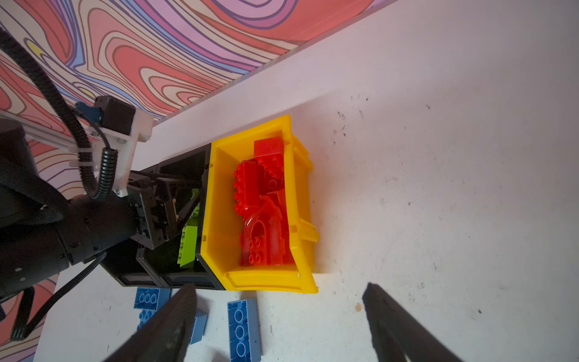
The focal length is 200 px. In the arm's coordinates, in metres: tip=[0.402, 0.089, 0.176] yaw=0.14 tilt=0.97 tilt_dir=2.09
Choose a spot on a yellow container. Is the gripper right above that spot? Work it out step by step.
Yellow container: pixel (288, 278)
Spot straight below the gripper: (346, 282)
Error right in the image ≈ -0.051 m
Error up in the image ≈ 0.004 m
Image right, in the arm's axes = (cos(yaw), sin(yaw)) = (cos(0.14), sin(0.14)) = (0.990, 0.140)
Image up, in the arm's axes = (-sin(yaw), cos(yaw)) = (-0.140, 0.990)
Move = error right * image right + error up * image up = -0.051 * (0.990, 0.140) + 0.004 * (-0.140, 0.990) = (-0.051, -0.003) m
Target = tip + move = (0.402, 0.089) + (-0.051, -0.003) = (0.351, 0.086) m
Length of the move = sqrt((-0.051)^2 + (-0.003)^2) = 0.051 m
Lined up (within 0.02 m)? 0.051 >= 0.02, so no
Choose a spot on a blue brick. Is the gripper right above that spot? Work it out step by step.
Blue brick: pixel (151, 298)
Spot straight below the gripper: (346, 282)
Error right in the image ≈ -0.311 m
Error up in the image ≈ -0.026 m
Image right, in the arm's axes = (cos(yaw), sin(yaw)) = (cos(0.14), sin(0.14)) = (0.990, 0.140)
Image up, in the arm's axes = (-sin(yaw), cos(yaw)) = (-0.140, 0.990)
Move = error right * image right + error up * image up = -0.311 * (0.990, 0.140) + (-0.026) * (-0.140, 0.990) = (-0.304, -0.069) m
Target = tip + move = (0.402, 0.089) + (-0.304, -0.069) = (0.098, 0.020) m
Length of the move = sqrt((-0.304)^2 + (-0.069)^2) = 0.312 m
Lined up (within 0.02 m)? 0.312 >= 0.02, so no
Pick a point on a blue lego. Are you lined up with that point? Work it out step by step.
Blue lego: pixel (244, 344)
Spot straight below the gripper: (346, 282)
Error right in the image ≈ -0.119 m
Error up in the image ≈ -0.063 m
Image right, in the arm's axes = (cos(yaw), sin(yaw)) = (cos(0.14), sin(0.14)) = (0.990, 0.140)
Image up, in the arm's axes = (-sin(yaw), cos(yaw)) = (-0.140, 0.990)
Move = error right * image right + error up * image up = -0.119 * (0.990, 0.140) + (-0.063) * (-0.140, 0.990) = (-0.109, -0.079) m
Target = tip + move = (0.402, 0.089) + (-0.109, -0.079) = (0.293, 0.010) m
Length of the move = sqrt((-0.109)^2 + (-0.079)^2) = 0.135 m
Lined up (within 0.02 m)? 0.135 >= 0.02, so no
